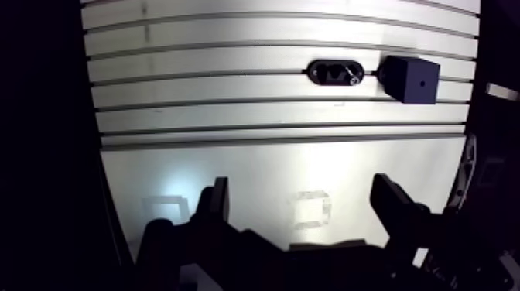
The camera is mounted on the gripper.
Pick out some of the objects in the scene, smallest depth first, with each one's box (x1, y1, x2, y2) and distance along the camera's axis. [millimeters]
1. dark purple box: [378, 56, 440, 104]; 438 mm
2. black oval bracket: [306, 60, 364, 86]; 484 mm

